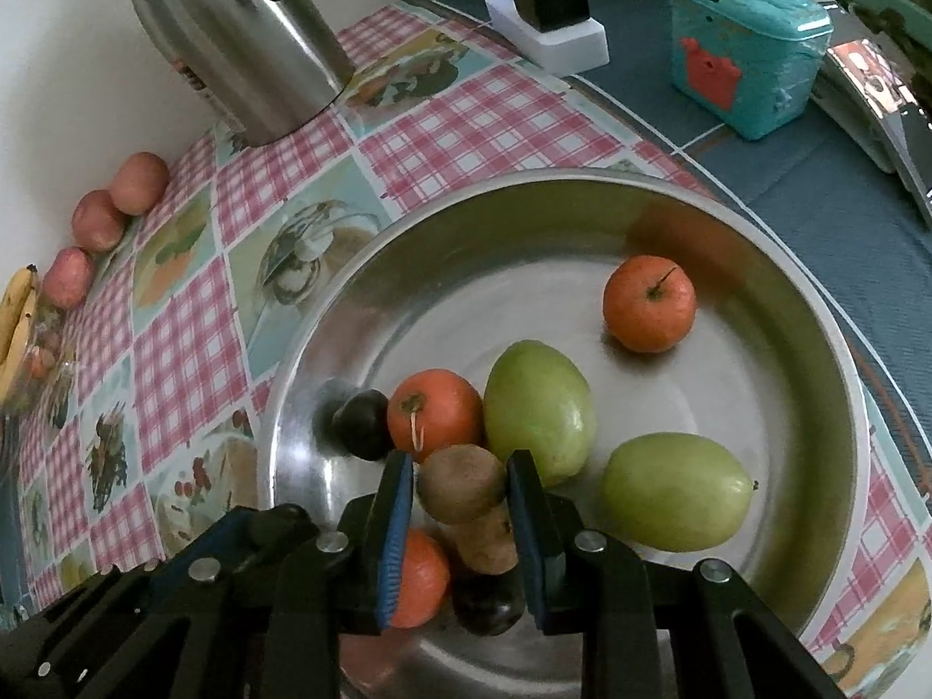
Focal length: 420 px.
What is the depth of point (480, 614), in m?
0.123
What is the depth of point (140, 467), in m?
0.229
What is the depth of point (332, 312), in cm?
17.4
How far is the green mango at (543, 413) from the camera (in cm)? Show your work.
Real size ≈ 4.1 cm
Edge pixels: (487, 380), (592, 443)
Size in the image = √((592 − 487)² + (443 − 380)²) = 122 px
Depth = focal length × real size ÷ size in the image = 420 × 4.1 ÷ 122 = 14.1 cm
